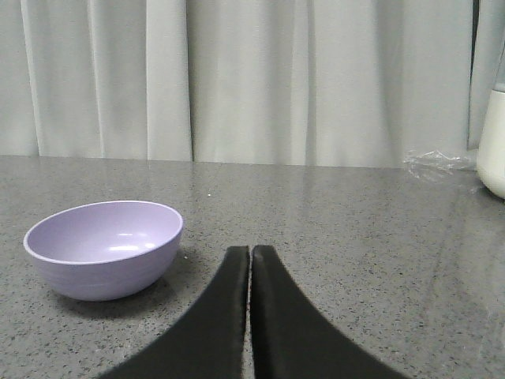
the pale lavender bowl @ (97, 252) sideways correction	6 inches to the left
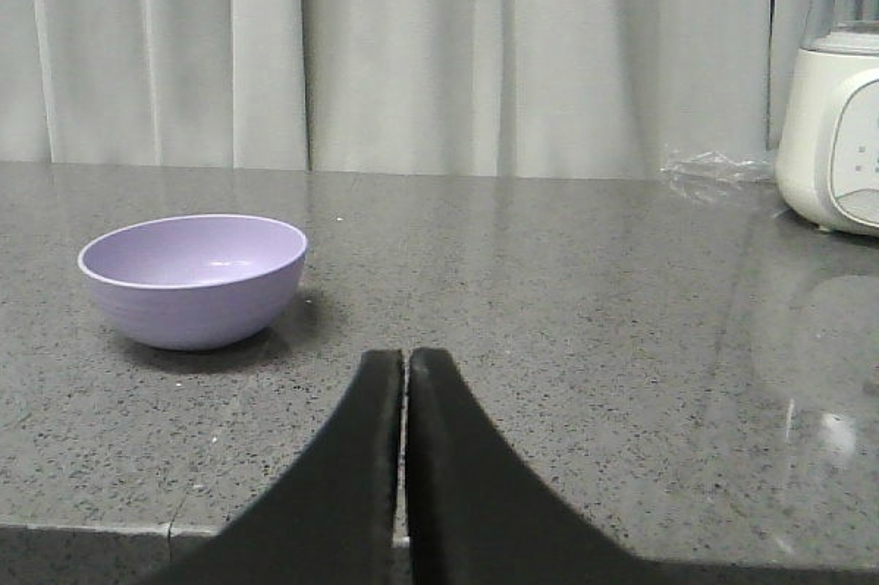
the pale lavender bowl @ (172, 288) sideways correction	5 inches to the left
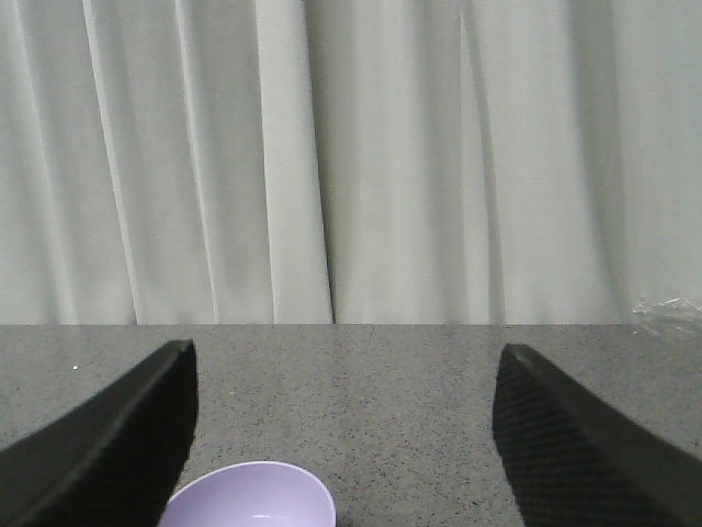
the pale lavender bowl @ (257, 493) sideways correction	3 inches to the left
